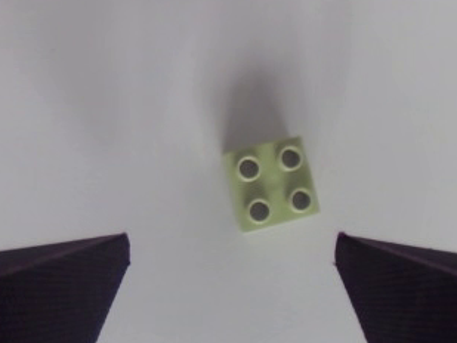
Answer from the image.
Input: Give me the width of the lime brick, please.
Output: About 3.2 cm, judging by the image.
